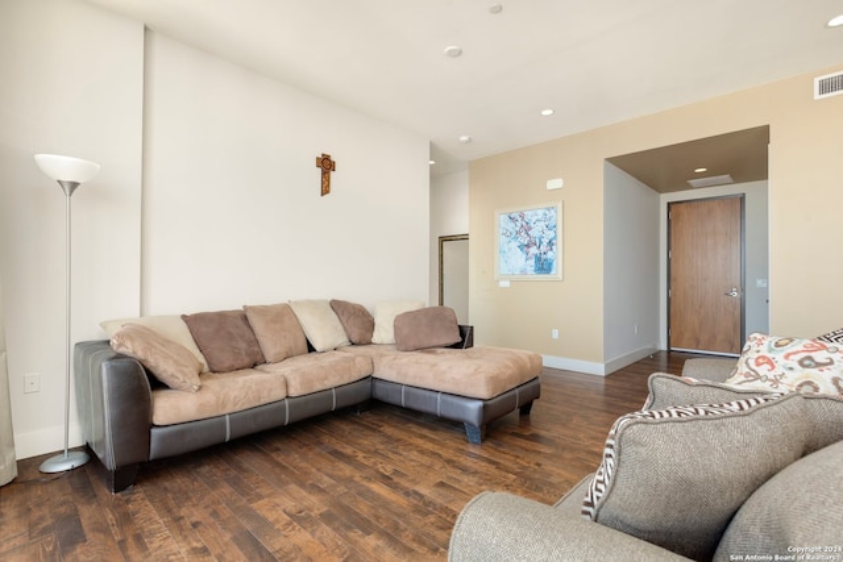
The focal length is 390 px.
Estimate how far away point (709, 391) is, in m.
0.993
